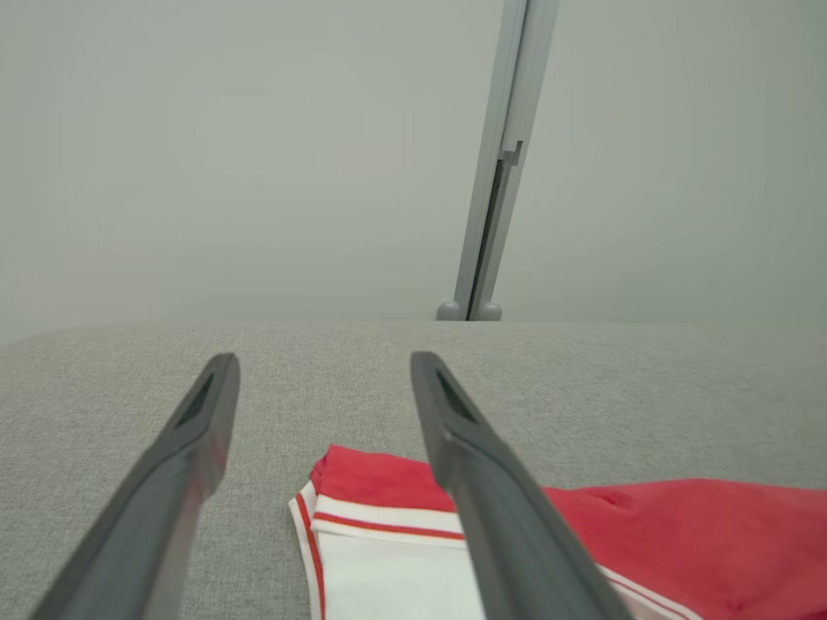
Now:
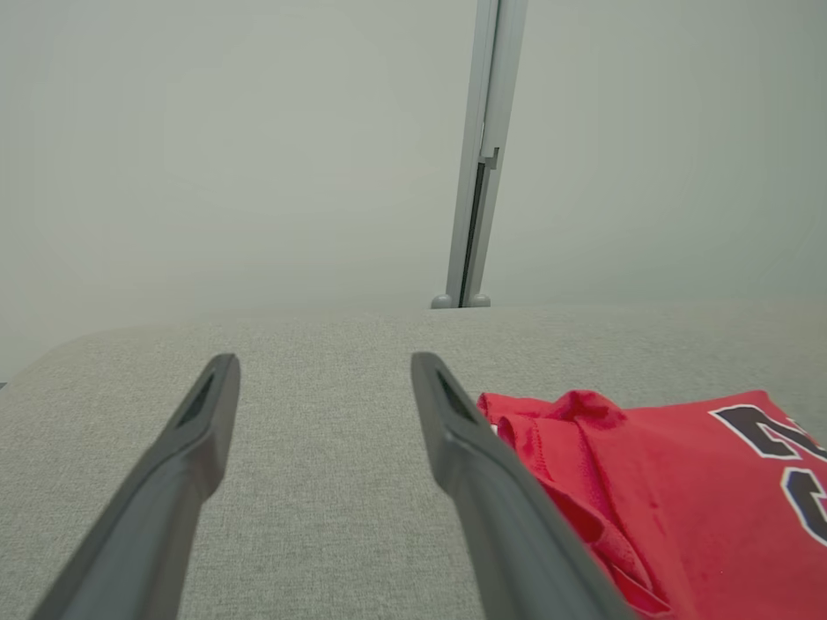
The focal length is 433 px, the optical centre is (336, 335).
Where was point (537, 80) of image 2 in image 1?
[569, 68]
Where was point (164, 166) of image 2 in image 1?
[146, 145]
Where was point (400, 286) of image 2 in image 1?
[403, 290]
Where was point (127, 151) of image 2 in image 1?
[105, 126]
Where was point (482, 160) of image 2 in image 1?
[501, 156]
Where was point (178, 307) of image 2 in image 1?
[158, 303]
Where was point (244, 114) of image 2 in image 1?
[238, 89]
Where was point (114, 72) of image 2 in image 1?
[93, 35]
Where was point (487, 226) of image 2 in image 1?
[503, 229]
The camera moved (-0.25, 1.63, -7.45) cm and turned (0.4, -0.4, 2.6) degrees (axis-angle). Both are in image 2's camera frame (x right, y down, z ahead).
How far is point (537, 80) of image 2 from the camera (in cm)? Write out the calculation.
In image 1: (569, 68)
Lens distortion: too large to triangulate
Depth ≈ 66.0 cm
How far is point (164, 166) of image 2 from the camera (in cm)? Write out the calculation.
In image 1: (146, 145)
Lens distortion: small
Without the rotation = (146, 145) rotated by (-0.4, 0.4, -2.6) degrees = (142, 158)
Disparity in x = 142 − 164 = -22 px
Pixels from centre = 142 − 336 = -194 px
Depth = (focal length × move right − pixels from centre × move ahead) / disparity = (433 × (-0.25) − (-194) × (-7.45)) / (-22) = (-108.25 − 1445.3) / (-22) = -1553.55 / (-22) = 70.6 cm
